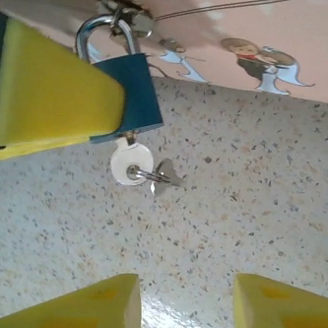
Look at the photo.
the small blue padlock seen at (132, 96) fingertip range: 6.2cm
